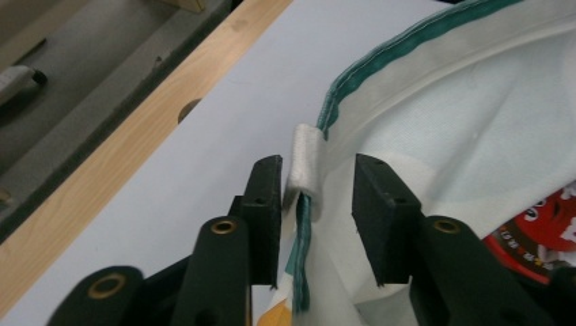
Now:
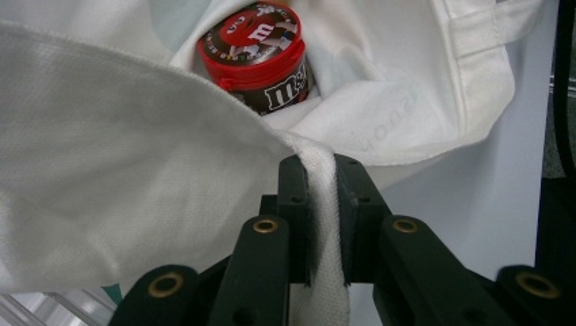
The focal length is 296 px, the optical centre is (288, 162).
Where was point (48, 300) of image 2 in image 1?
out of view
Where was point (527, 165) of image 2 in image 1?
out of view
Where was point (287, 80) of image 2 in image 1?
out of view
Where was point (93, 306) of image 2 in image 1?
out of view
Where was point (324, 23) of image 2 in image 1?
out of view
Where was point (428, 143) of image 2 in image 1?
out of view
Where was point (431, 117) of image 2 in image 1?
out of view
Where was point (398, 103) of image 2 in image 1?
out of view
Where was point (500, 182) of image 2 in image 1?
out of view
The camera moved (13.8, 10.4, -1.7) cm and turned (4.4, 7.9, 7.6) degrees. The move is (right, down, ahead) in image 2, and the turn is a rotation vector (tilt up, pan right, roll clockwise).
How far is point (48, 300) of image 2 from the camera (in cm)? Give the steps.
Match in image 1: out of view, so can't triangulate
Depth by eye ≈ 18.6 cm
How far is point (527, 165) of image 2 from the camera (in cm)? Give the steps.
Match in image 1: out of view, so can't triangulate
Depth by eye ≈ 19.1 cm
